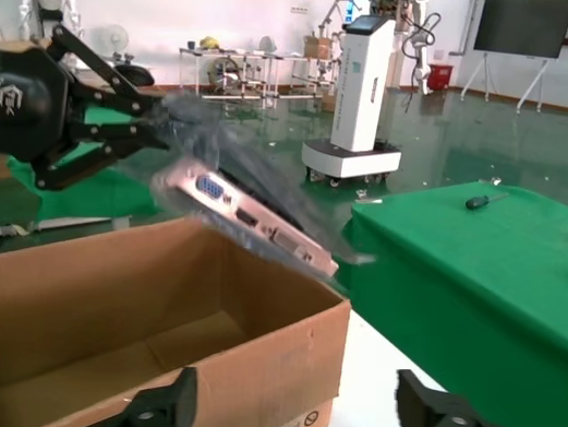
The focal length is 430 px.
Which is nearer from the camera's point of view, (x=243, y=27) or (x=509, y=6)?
(x=243, y=27)

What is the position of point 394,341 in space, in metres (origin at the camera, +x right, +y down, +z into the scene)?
(0.250, 0.290, 0.974)

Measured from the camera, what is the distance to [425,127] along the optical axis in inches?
208.59

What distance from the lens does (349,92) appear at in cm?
299.1

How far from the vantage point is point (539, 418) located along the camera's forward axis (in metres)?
0.709

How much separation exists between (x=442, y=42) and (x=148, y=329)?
25.667 feet

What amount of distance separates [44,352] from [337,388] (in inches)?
13.19

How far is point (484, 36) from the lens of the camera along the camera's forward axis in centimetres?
682.6

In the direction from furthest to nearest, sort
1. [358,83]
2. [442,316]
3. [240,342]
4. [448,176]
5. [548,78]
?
[548,78]
[448,176]
[358,83]
[442,316]
[240,342]

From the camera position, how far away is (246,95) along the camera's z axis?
561.6 centimetres

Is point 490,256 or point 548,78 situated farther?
point 548,78

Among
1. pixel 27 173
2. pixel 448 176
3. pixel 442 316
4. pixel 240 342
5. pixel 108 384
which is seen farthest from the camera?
pixel 448 176

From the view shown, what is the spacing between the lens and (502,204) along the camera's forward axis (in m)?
1.160

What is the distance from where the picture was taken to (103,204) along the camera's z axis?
4.169 ft

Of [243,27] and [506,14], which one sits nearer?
[243,27]

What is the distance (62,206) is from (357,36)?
7.539 ft

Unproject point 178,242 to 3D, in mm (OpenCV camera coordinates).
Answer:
(-133, 37, 533)

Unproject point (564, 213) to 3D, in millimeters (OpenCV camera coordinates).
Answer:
(741, 0, 1137)

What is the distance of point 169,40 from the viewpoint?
5.243 m

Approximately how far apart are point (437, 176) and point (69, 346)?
11.475 feet

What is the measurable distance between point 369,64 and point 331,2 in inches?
151.68

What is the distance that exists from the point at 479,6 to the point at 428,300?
25.456 ft

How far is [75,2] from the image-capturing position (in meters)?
4.614
